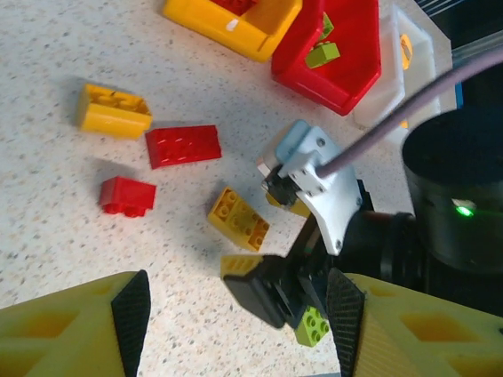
the yellow brick seen at x=113, y=110 depth from viewpoint (cm)	25
the yellow brick seen at x=113, y=110 size along longest axis (cm)	6
camera-to-small red brick seen at x=126, y=196 distance (cm)	25
the small red brick seen at x=126, y=196 span across (cm)	4
